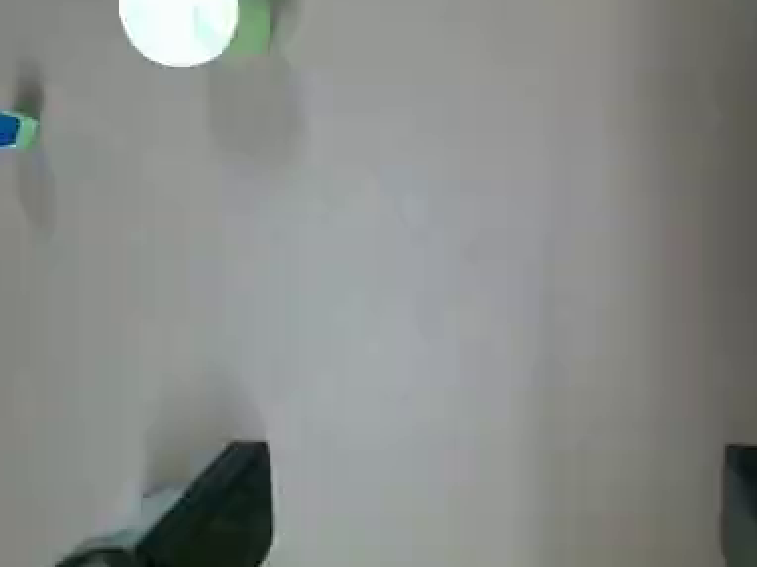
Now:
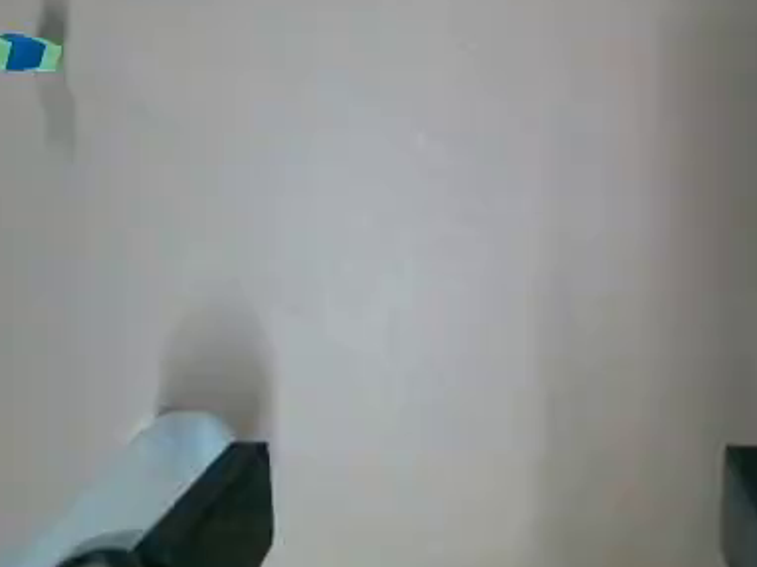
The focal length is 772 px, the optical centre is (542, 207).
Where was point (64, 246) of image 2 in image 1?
[43, 322]
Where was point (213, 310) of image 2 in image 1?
[198, 382]
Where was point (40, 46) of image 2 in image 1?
[15, 122]
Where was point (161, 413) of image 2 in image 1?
[147, 493]
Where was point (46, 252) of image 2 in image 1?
[25, 328]
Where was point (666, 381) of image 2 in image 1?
[666, 442]
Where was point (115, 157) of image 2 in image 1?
[95, 229]
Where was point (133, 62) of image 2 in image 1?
[111, 132]
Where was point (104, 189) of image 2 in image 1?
[83, 262]
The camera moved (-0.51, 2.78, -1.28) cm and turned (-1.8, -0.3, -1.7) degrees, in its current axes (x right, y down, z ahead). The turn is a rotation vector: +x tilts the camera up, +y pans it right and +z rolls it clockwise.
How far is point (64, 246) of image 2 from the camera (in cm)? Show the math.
In image 1: (43, 322)
Lens distortion: small
Corrected for the turn = (43, 322) rotated by (1.8, 0.3, 1.7) degrees = (48, 282)
Shift in y = 282 - 246 = 36 px
Pixels from centre = 282 - 207 = 75 px
Depth = (focal length * move down - pixels from centre * move ahead) / shift = (772 * 2.78 - 75 * (-1.28)) / 36 = (2146.16 - (-96)) / 36 = 2242.16 / 36 = 62.3 cm
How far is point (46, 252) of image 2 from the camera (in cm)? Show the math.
In image 1: (25, 328)
Lens distortion: small
Corrected for the turn = (25, 328) rotated by (1.8, 0.3, 1.7) degrees = (30, 288)
Shift in y = 288 - 252 = 36 px
Pixels from centre = 288 - 207 = 81 px
Depth = (focal length * move down - pixels from centre * move ahead) / shift = (772 * 2.78 - 81 * (-1.28)) / 36 = (2146.16 - (-103.68)) / 36 = 2249.84 / 36 = 62.5 cm
